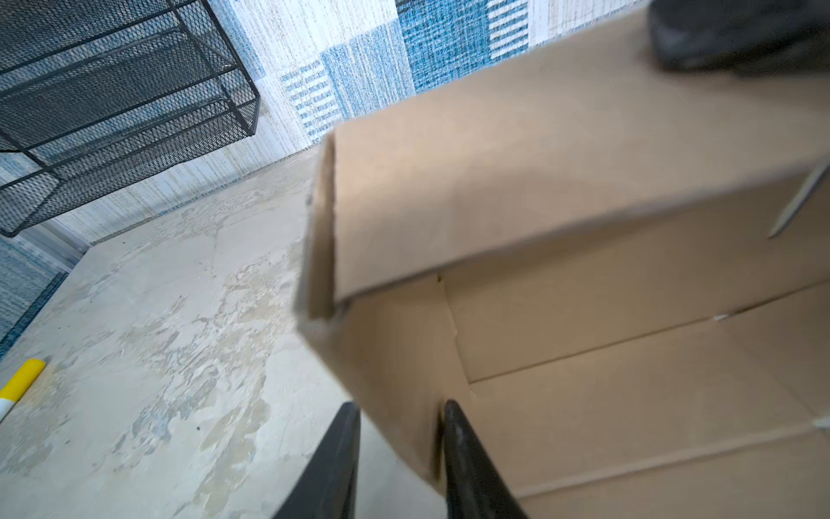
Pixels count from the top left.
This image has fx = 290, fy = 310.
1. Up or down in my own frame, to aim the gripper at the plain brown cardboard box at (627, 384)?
down
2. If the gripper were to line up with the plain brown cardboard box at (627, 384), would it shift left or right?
right
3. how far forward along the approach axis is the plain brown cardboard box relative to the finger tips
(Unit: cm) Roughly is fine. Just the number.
3
